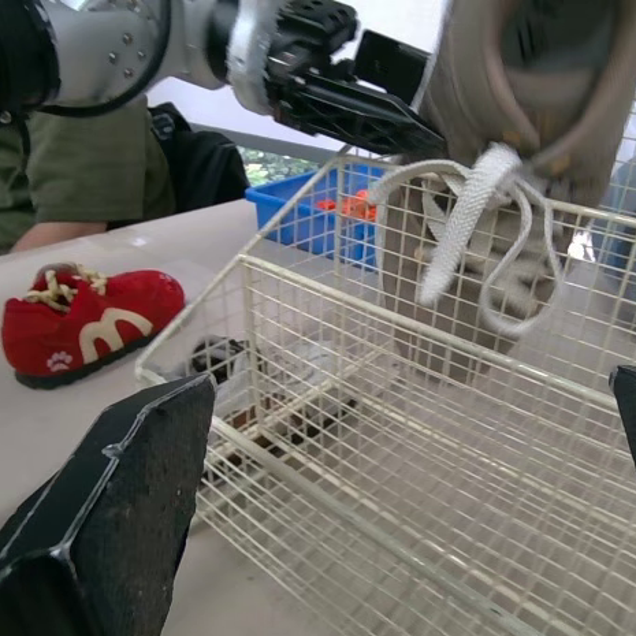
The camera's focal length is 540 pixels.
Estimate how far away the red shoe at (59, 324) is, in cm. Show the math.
True span ~ 13.1 cm
Edge pixels: (4, 352), (162, 273)
Apparent span = sqrt((162 - 4)**2 + (352 - 273)**2) = 177 px
Depth = focal length * true span / apparent span = 540 * 13.1 / 177 = 40.0 cm
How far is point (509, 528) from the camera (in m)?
0.29
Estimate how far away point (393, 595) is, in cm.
25.1
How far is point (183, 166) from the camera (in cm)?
89.1
